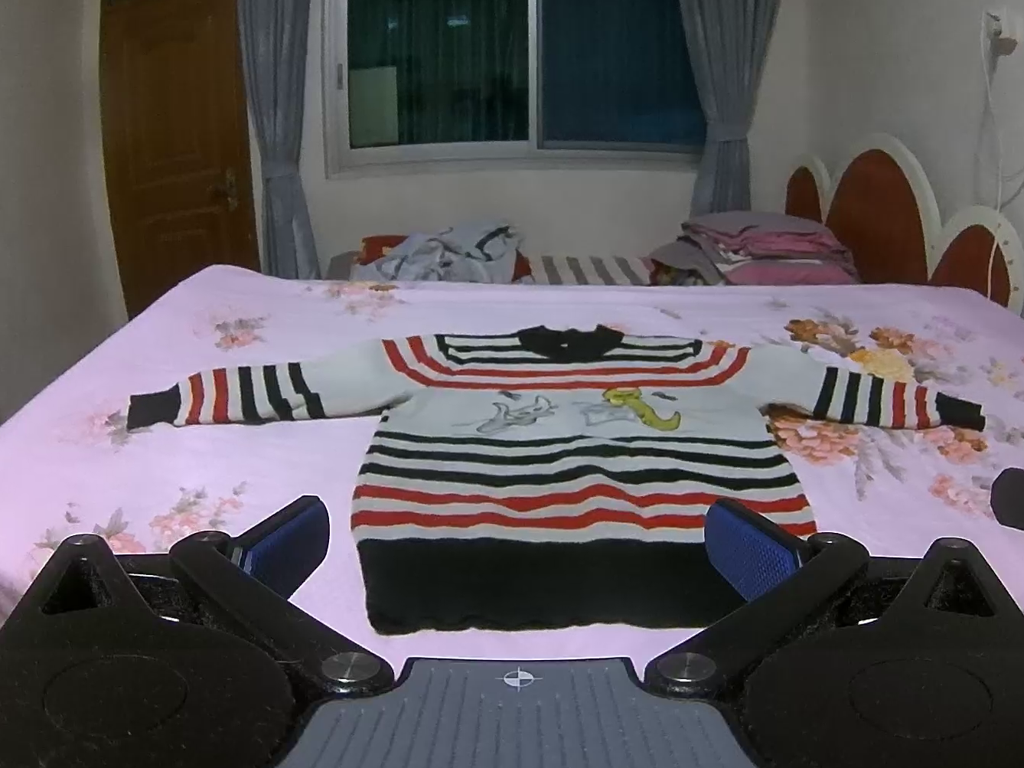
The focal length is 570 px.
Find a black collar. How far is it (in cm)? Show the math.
Pixel: (559, 344)
Edge pixels: (520, 343), (621, 343)
Apparent size = 621 - 520 = 101 px
Actual size: about 14.9 cm
Depth = focal length * actual size / apparent size = 570 * 14.9 / 101 = 84.1 cm
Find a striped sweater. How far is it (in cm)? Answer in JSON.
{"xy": [542, 475], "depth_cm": 55.1}
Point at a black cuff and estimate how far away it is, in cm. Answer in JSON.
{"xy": [160, 406], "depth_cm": 63.3}
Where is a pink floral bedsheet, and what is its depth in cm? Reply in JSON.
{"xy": [62, 468], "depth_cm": 49.1}
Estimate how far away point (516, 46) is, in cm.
217.9
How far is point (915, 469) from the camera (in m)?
0.53
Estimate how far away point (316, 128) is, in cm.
221.7
